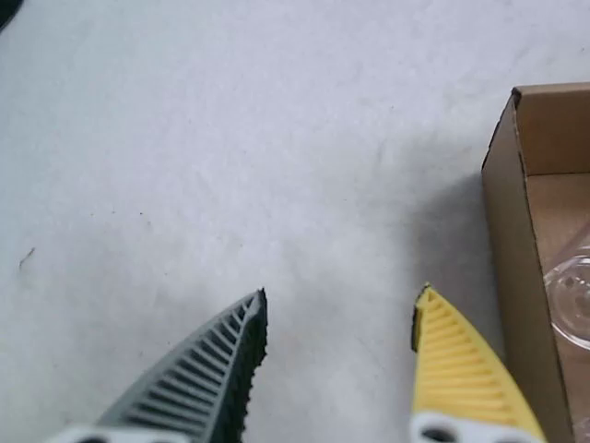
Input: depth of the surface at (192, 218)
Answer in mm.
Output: 212mm.
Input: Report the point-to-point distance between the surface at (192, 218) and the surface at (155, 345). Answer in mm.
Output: My estimate is 64mm.
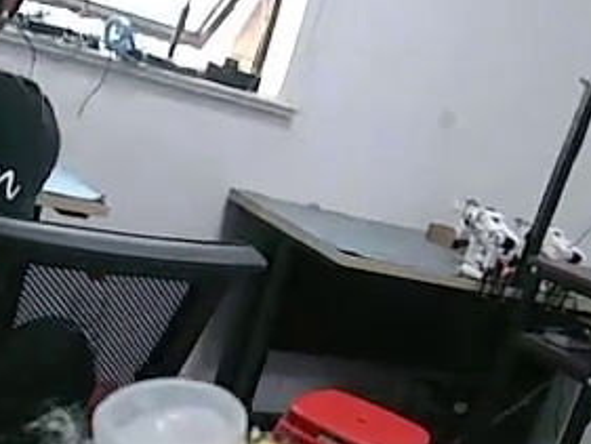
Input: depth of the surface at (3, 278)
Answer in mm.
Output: 584mm.
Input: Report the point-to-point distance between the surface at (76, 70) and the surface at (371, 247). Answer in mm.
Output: My estimate is 736mm.
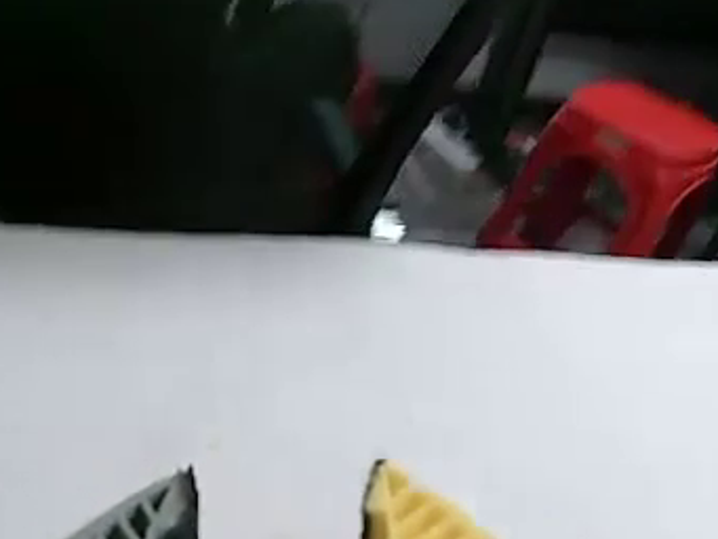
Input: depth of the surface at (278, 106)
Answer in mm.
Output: 629mm.
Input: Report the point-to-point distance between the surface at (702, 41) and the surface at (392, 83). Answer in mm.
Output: My estimate is 1683mm.
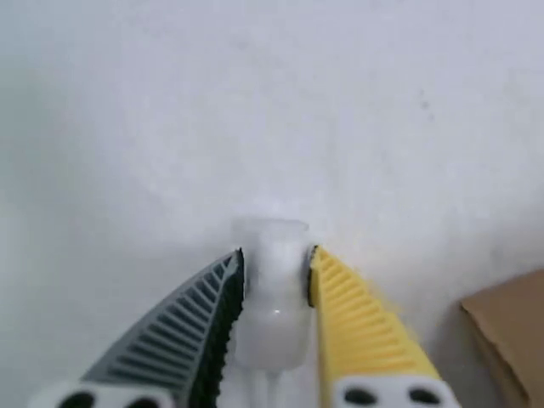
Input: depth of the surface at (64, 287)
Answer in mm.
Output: 145mm.
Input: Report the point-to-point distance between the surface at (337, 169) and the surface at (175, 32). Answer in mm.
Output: My estimate is 68mm.
